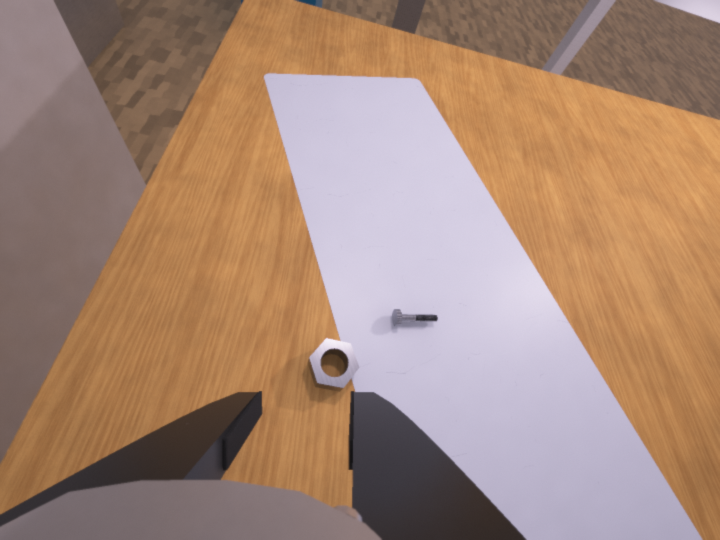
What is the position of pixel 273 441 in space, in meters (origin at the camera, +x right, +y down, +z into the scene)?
(-0.058, 0.114, 0.212)

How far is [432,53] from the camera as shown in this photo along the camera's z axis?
523 mm

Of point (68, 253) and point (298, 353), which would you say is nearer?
point (298, 353)

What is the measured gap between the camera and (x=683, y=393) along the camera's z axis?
30.2 centimetres

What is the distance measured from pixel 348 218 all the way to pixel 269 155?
0.110 metres

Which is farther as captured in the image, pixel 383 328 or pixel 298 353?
pixel 383 328

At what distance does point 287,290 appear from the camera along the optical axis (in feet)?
0.875

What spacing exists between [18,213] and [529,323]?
30.52 inches

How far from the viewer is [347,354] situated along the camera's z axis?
0.767ft

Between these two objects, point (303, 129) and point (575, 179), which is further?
point (575, 179)

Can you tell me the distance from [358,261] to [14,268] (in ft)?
2.063

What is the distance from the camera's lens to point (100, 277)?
240 millimetres

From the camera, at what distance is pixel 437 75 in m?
0.492

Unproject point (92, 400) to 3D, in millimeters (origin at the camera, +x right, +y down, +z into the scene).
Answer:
(-169, 83, 202)

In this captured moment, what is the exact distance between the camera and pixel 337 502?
20.4cm

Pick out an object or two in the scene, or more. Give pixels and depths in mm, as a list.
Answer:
- nut (345, 357): 238 mm
- bolt (410, 317): 268 mm

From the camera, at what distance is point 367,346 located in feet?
0.846

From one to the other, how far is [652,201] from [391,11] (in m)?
2.190
